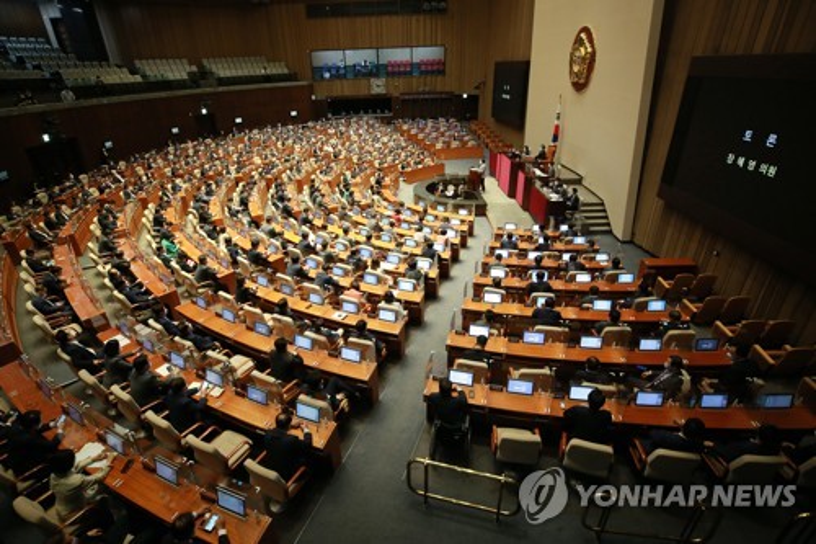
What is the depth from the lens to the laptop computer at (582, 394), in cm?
643.0
